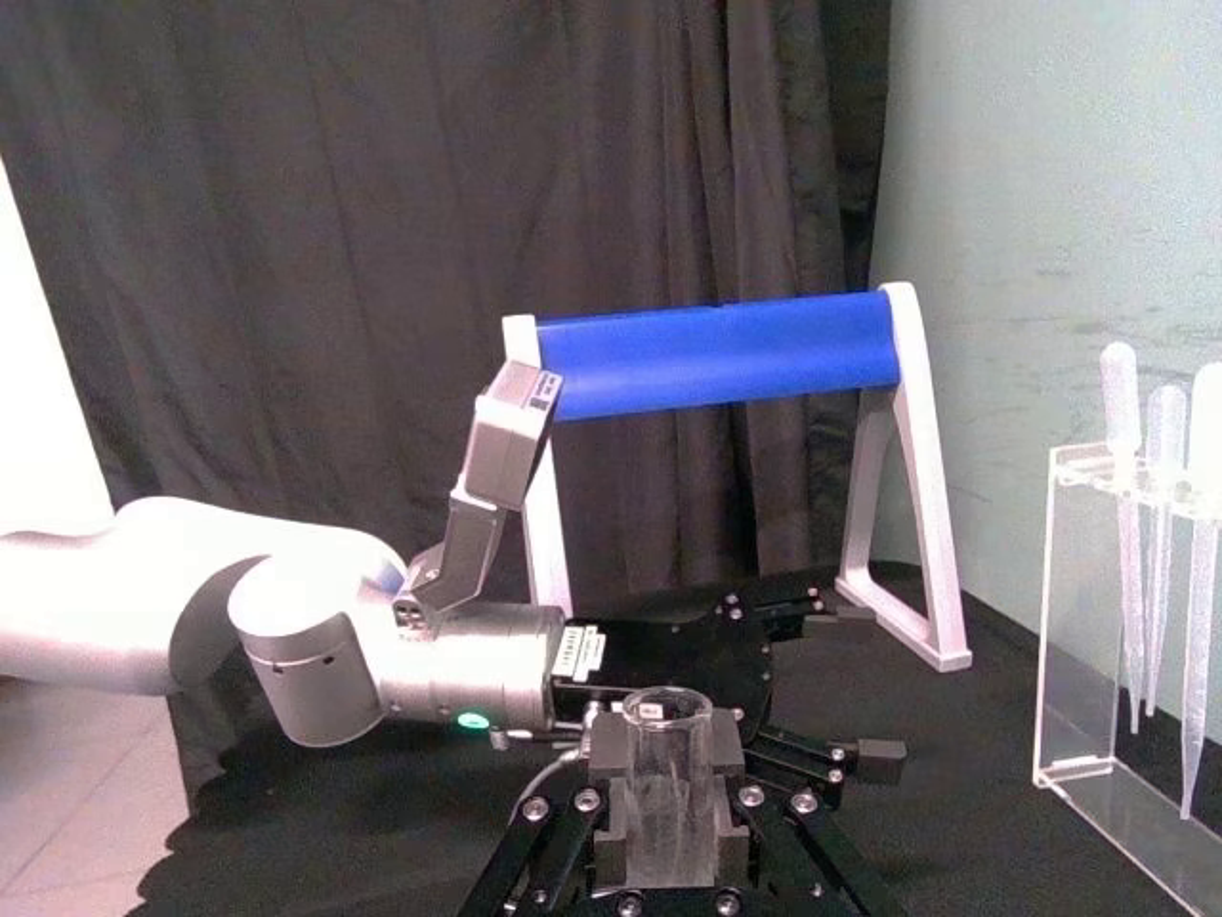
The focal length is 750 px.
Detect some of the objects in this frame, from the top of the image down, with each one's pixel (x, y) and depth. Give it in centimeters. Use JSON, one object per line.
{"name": "black curtain", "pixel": [281, 249], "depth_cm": 116.8}
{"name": "blue roll", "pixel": [634, 362], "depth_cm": 51.0}
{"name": "plastic transfer pipette", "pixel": [1117, 365], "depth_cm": 33.9}
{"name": "plastic transfer pipette", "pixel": [1167, 405], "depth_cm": 32.1}
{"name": "clear acrylic rack", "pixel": [1081, 673], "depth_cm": 39.6}

